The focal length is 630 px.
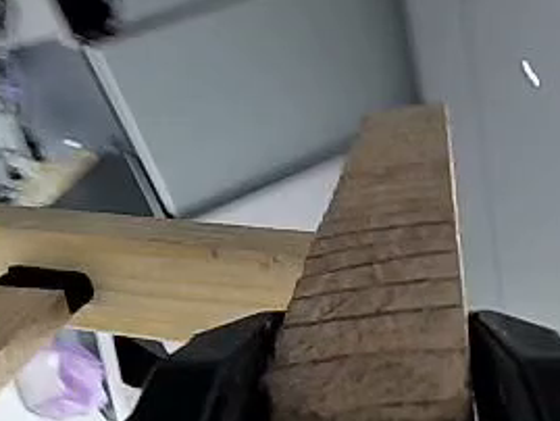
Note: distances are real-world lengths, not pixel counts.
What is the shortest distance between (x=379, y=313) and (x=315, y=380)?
1.8 centimetres

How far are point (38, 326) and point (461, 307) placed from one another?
13.3cm

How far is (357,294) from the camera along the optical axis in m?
0.100

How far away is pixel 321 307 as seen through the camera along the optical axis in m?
0.098

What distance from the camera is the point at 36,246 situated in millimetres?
200

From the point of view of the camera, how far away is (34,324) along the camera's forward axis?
184 mm

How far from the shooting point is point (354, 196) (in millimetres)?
133

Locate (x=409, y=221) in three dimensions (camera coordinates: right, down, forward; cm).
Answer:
(2.5, 0.2, 11.9)

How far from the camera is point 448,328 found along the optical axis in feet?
0.290

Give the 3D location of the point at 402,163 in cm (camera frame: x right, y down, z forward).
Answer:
(3.0, -1.1, 15.2)

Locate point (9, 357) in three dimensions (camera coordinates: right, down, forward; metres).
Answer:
(-0.071, 0.040, 0.175)

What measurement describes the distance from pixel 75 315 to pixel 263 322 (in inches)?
5.04

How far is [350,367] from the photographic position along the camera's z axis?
0.083 m

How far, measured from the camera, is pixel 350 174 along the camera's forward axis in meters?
0.151

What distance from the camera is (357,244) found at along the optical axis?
0.374ft
